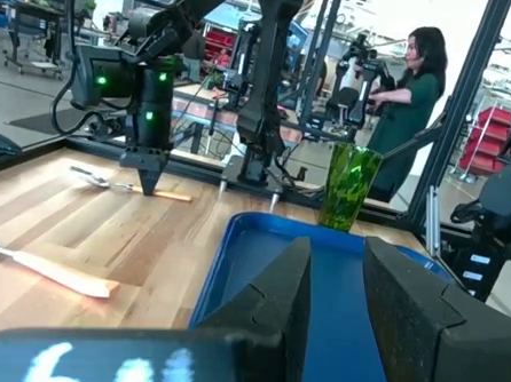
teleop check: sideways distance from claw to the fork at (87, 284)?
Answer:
22.7 cm to the left.
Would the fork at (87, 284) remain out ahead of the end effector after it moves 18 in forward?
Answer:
Nope.
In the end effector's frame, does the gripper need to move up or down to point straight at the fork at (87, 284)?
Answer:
Down.
